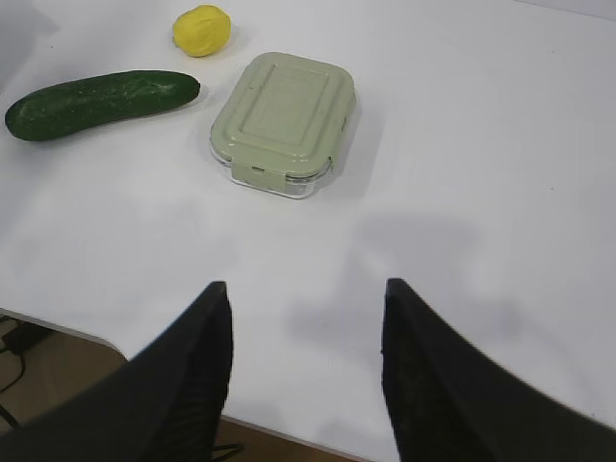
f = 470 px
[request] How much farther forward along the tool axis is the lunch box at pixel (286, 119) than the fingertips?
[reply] Something like 288 mm.
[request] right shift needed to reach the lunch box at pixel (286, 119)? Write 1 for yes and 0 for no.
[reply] 0
